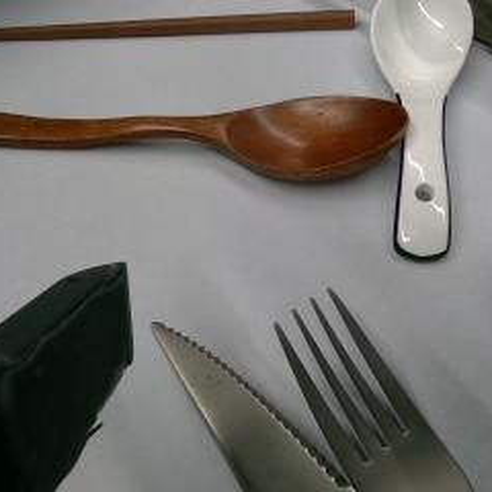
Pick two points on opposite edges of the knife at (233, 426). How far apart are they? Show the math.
Actual span ≈ 1.5 cm
Opposite edges: (217, 443), (262, 398)
Span in the image = √((262 − 217)² + (443 − 398)²) = 64 px
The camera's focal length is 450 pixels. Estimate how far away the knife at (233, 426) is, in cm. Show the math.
Distance = focal length × actual span / span in the image = 450 × 1.5 / 64 = 10.5 cm
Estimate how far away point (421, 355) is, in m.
0.121
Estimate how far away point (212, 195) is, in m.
0.162
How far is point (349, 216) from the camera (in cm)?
15.0
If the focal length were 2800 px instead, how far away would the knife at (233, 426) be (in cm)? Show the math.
Distance = focal length × actual span / span in the image = 2800 × 1.5 / 64 = 65.6 cm
